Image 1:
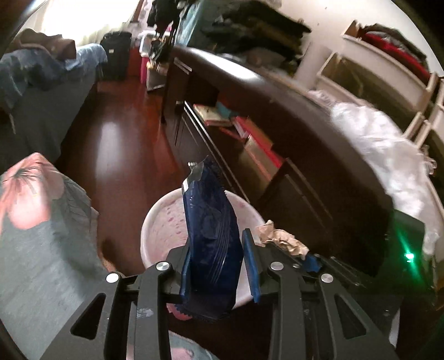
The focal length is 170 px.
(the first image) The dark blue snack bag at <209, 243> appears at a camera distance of 10 centimeters.
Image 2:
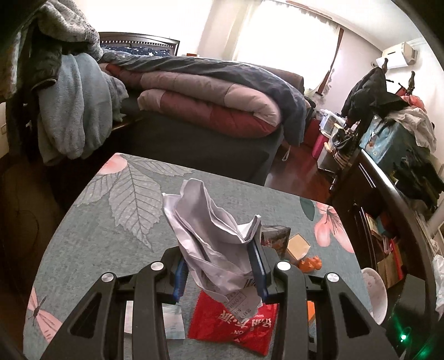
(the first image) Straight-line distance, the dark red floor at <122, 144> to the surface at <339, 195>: 116 centimeters.
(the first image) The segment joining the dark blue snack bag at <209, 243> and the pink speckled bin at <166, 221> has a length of 25 centimeters.
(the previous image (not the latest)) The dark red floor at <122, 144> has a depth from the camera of 96 centimeters.
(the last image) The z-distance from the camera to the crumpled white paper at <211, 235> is 10 centimeters.
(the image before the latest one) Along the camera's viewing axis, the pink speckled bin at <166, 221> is 32 centimeters out.
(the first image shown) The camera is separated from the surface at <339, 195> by 21 centimeters.
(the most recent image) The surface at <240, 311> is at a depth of 10 centimeters.
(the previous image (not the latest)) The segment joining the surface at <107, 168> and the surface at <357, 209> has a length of 106 centimeters.
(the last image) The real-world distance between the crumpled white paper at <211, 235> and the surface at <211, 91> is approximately 50 centimeters.
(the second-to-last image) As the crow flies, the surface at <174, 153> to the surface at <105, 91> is 144 centimeters.
